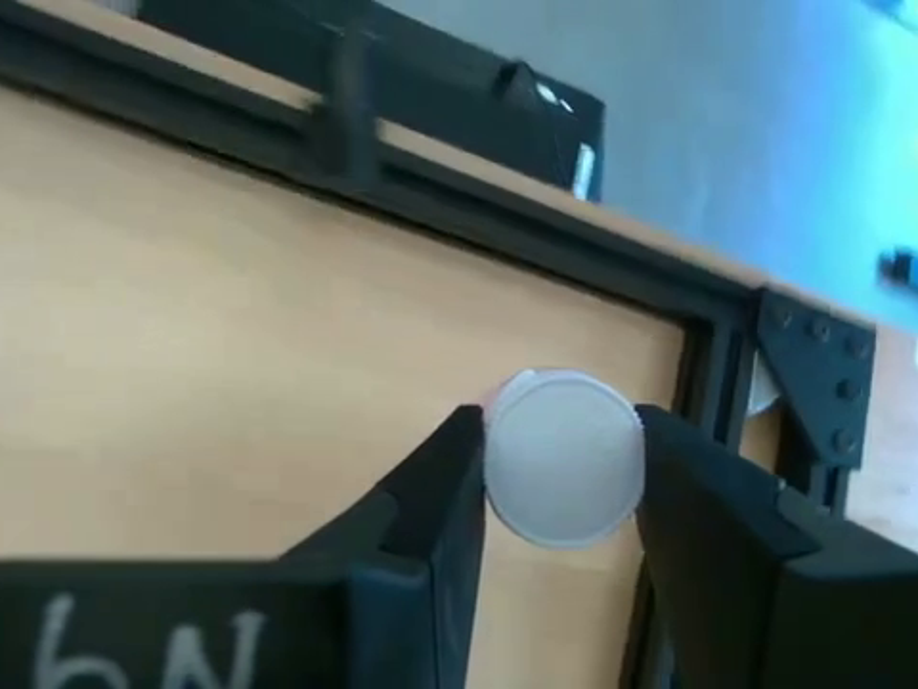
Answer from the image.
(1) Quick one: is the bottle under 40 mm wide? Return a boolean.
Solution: true
